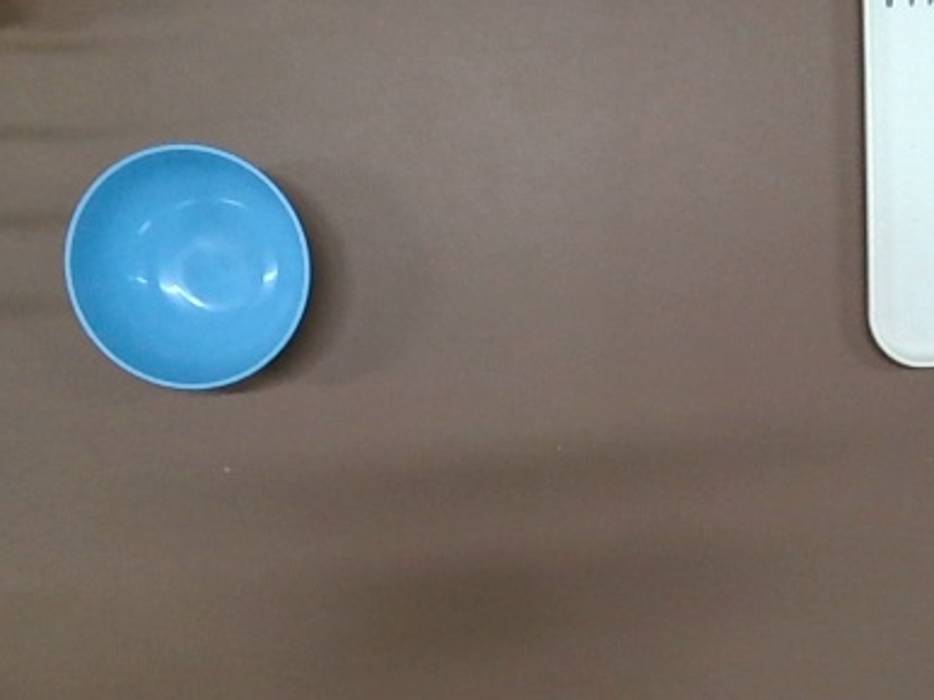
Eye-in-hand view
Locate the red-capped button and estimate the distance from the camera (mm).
The camera can't see the red-capped button from here.

For a two-finger grasp, how wide is the blue bowl?
I'd say 133 mm.

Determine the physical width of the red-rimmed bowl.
There isn't a red-rimmed bowl in this view.

